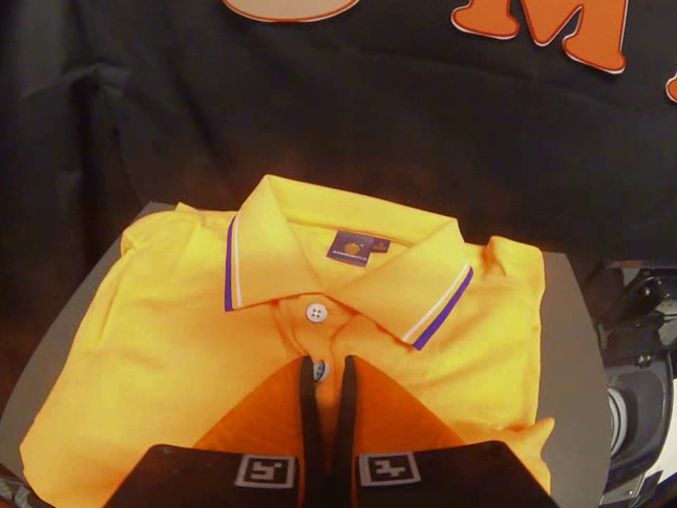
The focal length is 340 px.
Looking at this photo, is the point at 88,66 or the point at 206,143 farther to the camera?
the point at 206,143

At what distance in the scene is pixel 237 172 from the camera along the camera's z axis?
2.360 ft

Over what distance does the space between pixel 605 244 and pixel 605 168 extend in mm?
283

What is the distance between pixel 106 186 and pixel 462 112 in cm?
74.1

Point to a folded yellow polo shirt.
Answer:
(194,341)

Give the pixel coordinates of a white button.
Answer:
[317, 313]

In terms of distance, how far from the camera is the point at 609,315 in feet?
3.129

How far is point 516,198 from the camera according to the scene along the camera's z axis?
2.166 feet

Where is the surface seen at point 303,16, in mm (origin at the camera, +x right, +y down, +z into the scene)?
(-56, -456, 431)

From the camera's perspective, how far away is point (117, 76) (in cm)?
48.8

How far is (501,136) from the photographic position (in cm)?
56.1

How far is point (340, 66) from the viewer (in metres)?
0.506

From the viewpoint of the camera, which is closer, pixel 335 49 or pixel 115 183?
pixel 335 49

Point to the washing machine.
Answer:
(656, 383)

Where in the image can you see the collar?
(341, 262)

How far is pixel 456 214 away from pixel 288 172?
385 millimetres

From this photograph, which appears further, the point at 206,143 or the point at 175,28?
the point at 206,143

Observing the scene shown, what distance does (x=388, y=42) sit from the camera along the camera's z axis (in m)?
0.457

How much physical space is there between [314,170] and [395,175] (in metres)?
0.170

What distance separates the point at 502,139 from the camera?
0.564 meters

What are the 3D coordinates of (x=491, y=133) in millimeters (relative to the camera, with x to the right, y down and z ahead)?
(297, -255, 561)
